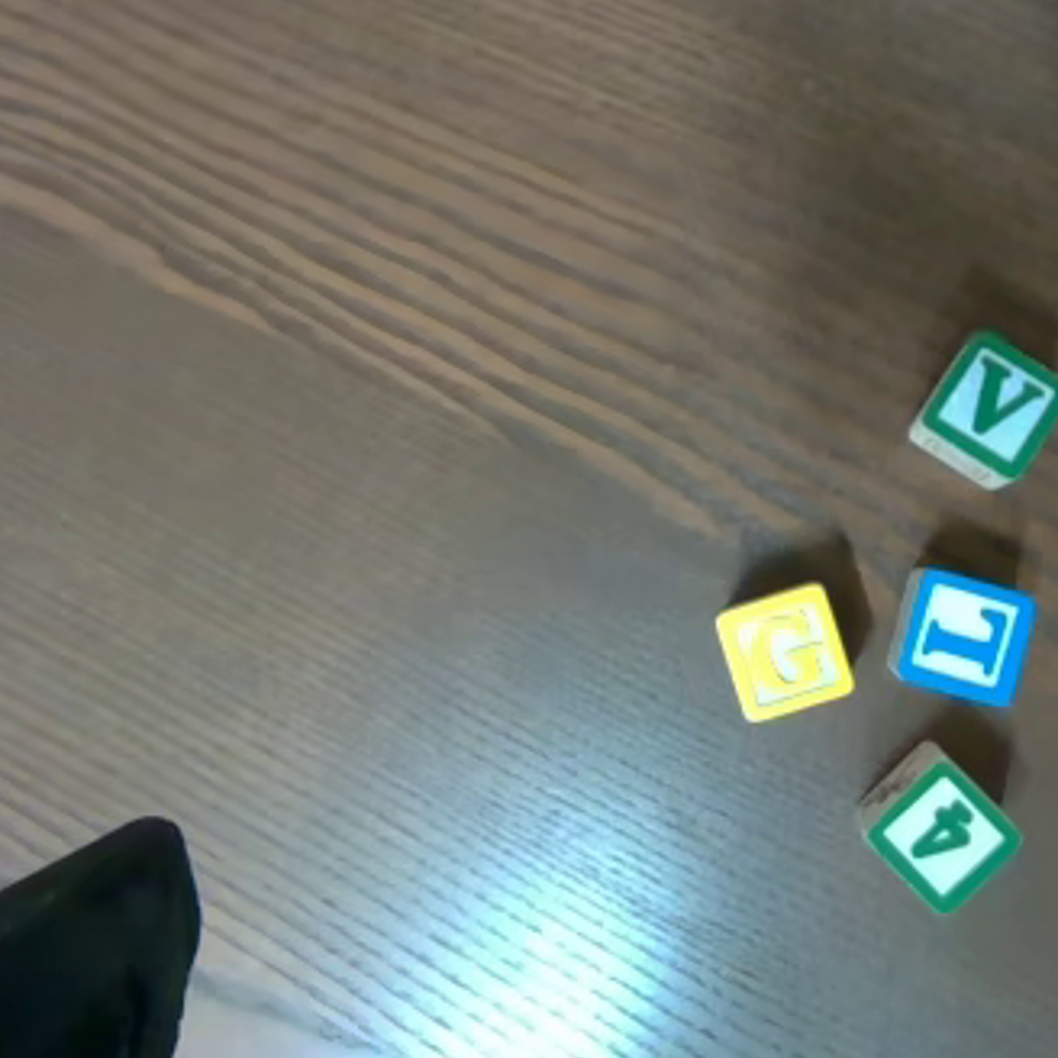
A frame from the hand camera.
relative to the yellow block at <778, 630>, is the blue block at <962, 630> left or right in the picture?
[1] right [2] left
1
In terms of width, is the yellow block at <778, 630> larger than 6.4 centimeters?
[1] No [2] Yes
1
For grasp planning: is the width of the blue block at <962, 630> less than 4.9 centimeters?
[1] No [2] Yes
2
